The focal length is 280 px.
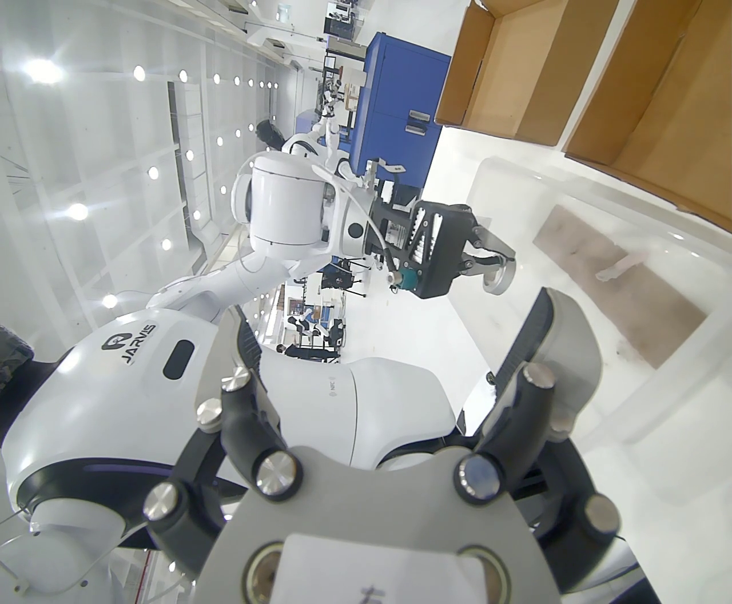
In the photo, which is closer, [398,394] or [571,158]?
[571,158]

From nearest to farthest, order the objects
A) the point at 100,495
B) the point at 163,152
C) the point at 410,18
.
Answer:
the point at 100,495 → the point at 410,18 → the point at 163,152

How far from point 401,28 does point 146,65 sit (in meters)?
3.781

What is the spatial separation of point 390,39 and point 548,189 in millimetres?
1261

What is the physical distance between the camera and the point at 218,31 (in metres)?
4.948

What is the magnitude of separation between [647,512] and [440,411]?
0.987 ft

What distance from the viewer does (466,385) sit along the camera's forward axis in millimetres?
1550

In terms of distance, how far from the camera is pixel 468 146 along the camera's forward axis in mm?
573

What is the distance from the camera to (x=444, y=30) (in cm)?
228.3

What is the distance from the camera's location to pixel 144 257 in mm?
4279

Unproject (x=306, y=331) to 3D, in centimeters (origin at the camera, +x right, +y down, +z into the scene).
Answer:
(-98.3, 65.3, 386.2)

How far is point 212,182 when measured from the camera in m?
5.703

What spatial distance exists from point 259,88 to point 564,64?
793.4 centimetres

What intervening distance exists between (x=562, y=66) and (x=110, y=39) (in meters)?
5.409

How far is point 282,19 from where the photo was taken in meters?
5.283

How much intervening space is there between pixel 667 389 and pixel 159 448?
20.05 inches

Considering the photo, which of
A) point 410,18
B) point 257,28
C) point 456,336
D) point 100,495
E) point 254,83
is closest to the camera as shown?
point 100,495

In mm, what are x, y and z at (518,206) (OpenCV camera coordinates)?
(218, -121, 422)

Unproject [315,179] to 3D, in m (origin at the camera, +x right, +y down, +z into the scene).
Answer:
(-0.062, -0.107, 0.275)

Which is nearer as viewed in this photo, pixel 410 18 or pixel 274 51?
pixel 410 18

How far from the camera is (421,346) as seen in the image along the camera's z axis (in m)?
2.108

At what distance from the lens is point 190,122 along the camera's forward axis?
4731 millimetres

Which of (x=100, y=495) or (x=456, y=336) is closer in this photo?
(x=100, y=495)
